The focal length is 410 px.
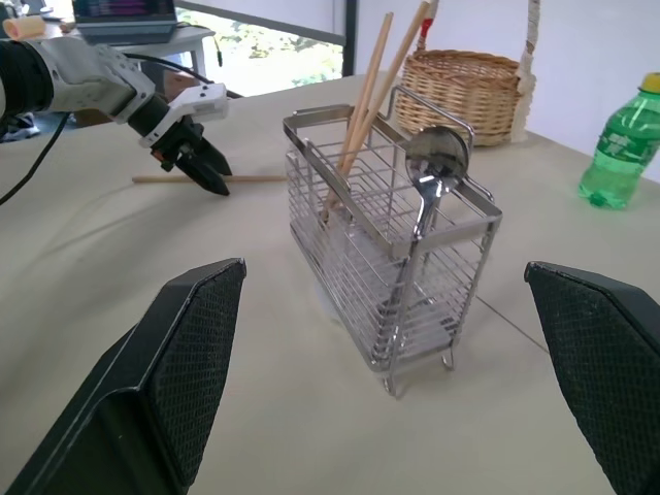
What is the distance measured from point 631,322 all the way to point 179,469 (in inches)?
3.07

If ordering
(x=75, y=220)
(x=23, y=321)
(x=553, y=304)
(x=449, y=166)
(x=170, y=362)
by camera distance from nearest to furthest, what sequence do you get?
1. (x=170, y=362)
2. (x=553, y=304)
3. (x=449, y=166)
4. (x=23, y=321)
5. (x=75, y=220)

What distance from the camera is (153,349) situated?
0.062m

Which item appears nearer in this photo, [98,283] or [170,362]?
[170,362]

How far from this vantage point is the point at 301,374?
312 millimetres

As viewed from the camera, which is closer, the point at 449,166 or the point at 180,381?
the point at 180,381

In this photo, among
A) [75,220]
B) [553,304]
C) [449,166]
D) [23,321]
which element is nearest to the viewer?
[553,304]

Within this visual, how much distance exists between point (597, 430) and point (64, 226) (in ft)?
1.689

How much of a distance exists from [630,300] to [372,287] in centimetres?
21.5

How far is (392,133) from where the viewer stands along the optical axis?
335 mm

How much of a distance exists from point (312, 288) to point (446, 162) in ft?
0.589

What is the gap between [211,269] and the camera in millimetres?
85

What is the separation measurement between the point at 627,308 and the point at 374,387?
25.6 centimetres

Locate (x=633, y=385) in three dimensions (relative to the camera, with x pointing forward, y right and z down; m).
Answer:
(0.066, 0.050, 0.023)

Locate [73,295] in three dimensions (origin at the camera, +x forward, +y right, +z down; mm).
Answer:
(372, -235, 45)

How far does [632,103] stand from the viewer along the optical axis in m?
0.452

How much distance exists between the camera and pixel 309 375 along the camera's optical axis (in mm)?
311

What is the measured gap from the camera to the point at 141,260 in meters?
0.409

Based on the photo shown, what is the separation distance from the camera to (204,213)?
0.471 meters

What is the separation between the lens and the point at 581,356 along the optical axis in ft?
0.260

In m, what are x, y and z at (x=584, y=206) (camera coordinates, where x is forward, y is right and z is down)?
(0.509, 0.326, -0.051)

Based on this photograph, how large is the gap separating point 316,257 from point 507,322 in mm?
179

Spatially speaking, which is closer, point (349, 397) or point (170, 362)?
point (170, 362)
